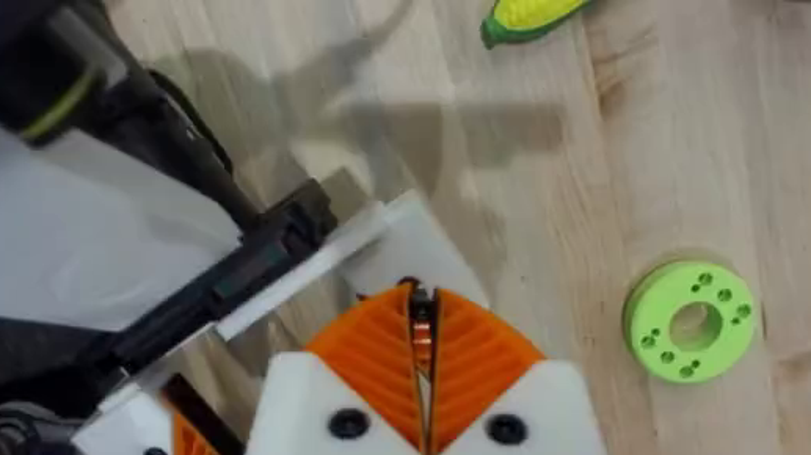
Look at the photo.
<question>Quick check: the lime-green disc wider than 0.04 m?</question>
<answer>yes</answer>
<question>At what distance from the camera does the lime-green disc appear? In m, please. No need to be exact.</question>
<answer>0.42 m</answer>
